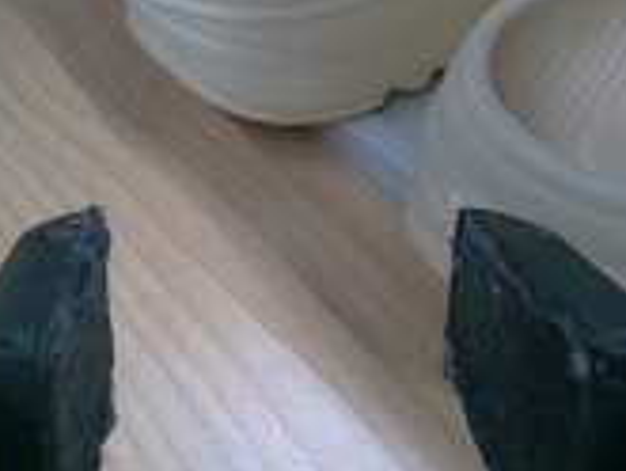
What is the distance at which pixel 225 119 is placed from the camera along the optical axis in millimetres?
246

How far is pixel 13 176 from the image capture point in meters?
0.232

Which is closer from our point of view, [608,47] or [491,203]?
[491,203]

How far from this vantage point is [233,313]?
0.204 metres

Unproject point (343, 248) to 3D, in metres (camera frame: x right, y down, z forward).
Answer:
(0.007, 0.003, 0.216)

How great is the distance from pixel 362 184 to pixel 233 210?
0.119 ft

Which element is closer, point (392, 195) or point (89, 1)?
point (392, 195)

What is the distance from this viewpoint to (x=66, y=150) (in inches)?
9.37

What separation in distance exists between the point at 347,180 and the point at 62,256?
0.486 feet

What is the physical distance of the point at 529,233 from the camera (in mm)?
99

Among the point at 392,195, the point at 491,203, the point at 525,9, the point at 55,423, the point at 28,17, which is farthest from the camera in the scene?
the point at 28,17

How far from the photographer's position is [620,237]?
0.143 m

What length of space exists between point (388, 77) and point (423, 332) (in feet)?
0.223

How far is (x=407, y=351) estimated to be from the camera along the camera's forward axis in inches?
7.80

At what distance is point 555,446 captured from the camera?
0.081 m

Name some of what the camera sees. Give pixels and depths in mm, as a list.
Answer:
- clogs [586,62]: 189 mm

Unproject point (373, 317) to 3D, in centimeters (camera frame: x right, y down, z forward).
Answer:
(1.4, 2.0, 20.4)

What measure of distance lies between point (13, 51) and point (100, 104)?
0.144ft
